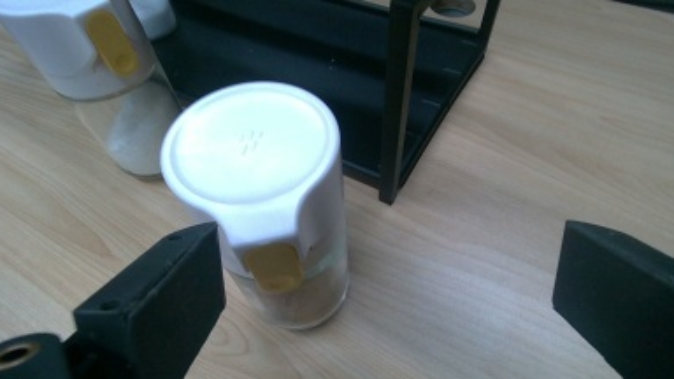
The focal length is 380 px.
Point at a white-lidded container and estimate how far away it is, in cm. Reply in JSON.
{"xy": [81, 37], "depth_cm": 18.1}
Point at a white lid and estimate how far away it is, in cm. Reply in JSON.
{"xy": [251, 144], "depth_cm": 12.7}
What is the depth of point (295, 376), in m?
0.208
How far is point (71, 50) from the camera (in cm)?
18.7
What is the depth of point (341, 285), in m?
0.200
